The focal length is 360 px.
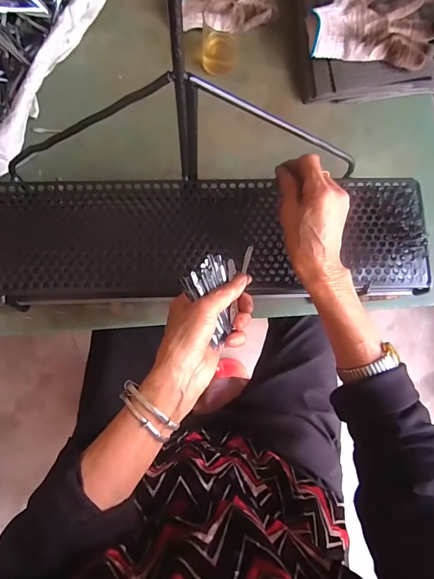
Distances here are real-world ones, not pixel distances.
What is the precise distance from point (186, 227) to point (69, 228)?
14.5 cm

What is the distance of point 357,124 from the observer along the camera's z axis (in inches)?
22.40

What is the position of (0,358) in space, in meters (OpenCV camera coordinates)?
(-0.624, 0.199, 1.029)

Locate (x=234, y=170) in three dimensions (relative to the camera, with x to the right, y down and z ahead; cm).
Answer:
(2.7, -18.4, 55.8)

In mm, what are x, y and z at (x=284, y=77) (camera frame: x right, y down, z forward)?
(109, -343, 585)

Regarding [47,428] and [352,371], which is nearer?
[352,371]

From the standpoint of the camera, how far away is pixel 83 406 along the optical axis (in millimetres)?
545

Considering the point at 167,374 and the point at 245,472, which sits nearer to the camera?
the point at 167,374

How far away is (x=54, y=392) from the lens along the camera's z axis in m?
1.000

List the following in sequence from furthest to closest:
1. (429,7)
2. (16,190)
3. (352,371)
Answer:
(429,7) > (16,190) > (352,371)

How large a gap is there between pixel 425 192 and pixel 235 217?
0.314 m

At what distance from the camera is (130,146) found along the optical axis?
1.729ft

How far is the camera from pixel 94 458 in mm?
308

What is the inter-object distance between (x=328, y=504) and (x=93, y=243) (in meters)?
0.421

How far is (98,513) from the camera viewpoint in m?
0.299

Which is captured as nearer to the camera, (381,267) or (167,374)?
(167,374)

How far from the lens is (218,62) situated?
56.1 cm

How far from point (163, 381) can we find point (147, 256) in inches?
6.79

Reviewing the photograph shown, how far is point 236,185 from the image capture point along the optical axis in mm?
458

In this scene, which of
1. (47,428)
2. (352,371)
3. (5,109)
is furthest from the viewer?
(47,428)

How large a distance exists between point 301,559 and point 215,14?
0.704 meters

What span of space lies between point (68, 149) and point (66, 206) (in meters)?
0.124

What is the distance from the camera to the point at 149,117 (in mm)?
510
